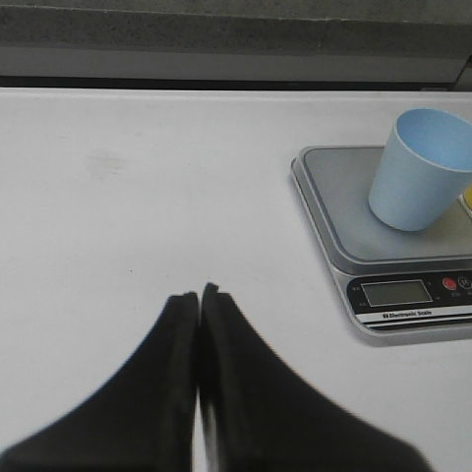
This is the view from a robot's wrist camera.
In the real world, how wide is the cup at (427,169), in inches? Something like 2.8 in.
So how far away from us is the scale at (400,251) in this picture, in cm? Around 40.2 cm.
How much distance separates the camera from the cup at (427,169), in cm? 35.5 cm, roughly.
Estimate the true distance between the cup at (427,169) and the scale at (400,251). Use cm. 7.9 cm or so.
